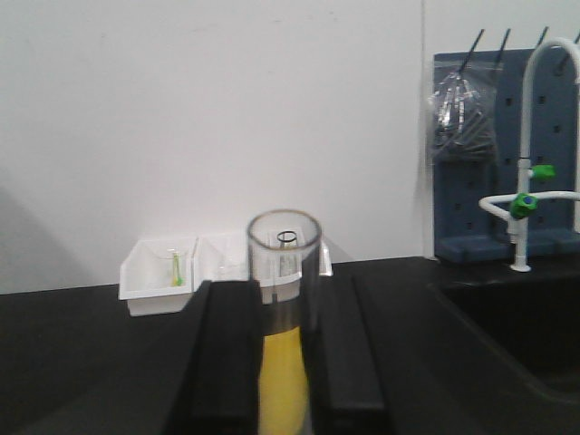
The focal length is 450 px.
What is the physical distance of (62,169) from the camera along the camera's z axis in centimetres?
109.2

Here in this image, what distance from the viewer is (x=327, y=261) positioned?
0.959 meters

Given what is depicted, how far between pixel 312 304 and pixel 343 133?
109.7 centimetres

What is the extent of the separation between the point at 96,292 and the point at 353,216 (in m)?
0.689

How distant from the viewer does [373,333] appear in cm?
9.2

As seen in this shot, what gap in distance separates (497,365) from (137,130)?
0.903 meters

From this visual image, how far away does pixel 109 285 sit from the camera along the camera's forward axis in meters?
1.150

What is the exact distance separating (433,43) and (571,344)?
32.08 inches

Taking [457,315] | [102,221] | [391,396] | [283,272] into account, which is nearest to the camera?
[391,396]

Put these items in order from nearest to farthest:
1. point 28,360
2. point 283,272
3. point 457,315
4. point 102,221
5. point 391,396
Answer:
point 391,396 → point 283,272 → point 28,360 → point 457,315 → point 102,221

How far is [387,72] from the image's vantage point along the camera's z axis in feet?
3.780

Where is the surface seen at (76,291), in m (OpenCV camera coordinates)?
(-0.510, 0.235, 1.136)

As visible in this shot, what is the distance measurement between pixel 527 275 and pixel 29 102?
1.250 metres

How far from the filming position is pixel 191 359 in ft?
0.264

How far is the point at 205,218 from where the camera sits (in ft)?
3.816

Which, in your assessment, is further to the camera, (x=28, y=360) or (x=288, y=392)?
(x=28, y=360)

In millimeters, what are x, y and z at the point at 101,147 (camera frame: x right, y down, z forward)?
(-433, -124, 1093)

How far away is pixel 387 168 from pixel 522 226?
0.351 metres

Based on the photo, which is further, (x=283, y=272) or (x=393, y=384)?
(x=283, y=272)

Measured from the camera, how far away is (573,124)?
3.959 feet

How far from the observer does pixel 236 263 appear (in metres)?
1.181

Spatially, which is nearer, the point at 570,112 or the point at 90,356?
the point at 90,356

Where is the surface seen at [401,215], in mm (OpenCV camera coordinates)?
(336, 47, 1232)
